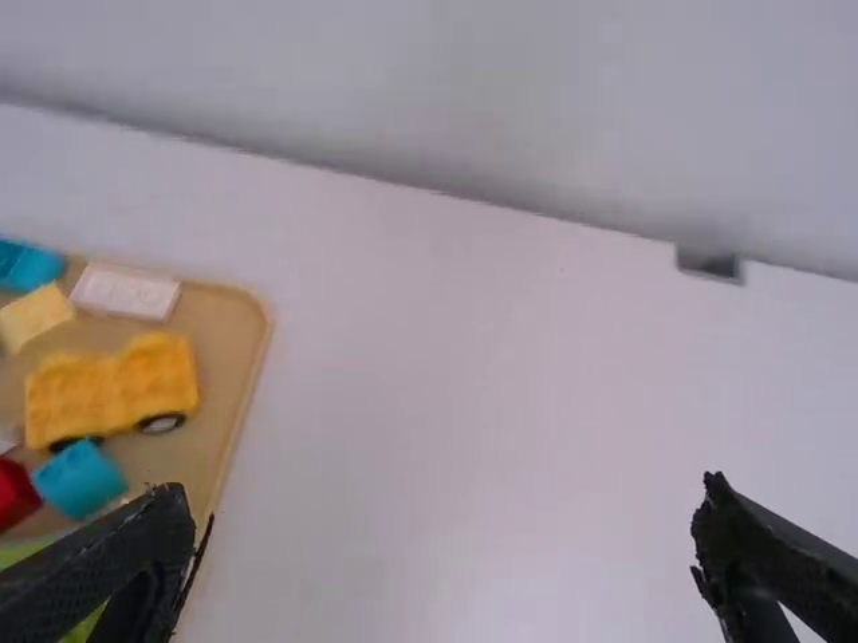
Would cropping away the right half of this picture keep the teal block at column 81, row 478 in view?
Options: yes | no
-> yes
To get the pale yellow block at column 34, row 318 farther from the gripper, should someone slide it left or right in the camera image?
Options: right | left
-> left
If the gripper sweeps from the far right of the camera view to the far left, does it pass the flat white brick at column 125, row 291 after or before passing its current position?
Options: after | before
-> after
